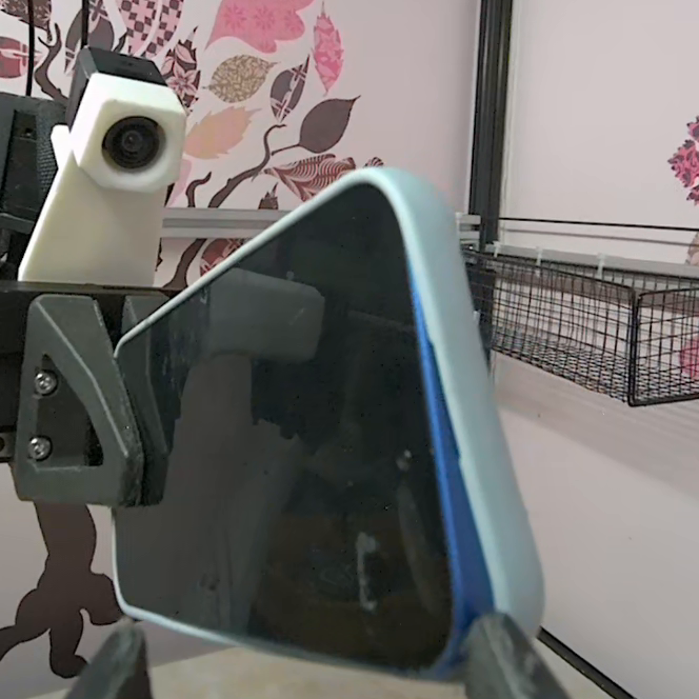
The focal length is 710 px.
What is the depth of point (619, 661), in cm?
77.9
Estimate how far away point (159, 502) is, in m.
0.186
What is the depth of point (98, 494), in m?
0.204
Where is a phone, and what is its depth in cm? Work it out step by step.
Location: (326, 532)
Edges: (246, 244), (349, 663)
Apparent size = √((349 − 246)² + (663 − 244)²) = 431 px
True size ≈ 7.4 cm
Distance = focal length × true size / apparent size = 710 × 7.4 / 431 = 12.2 cm
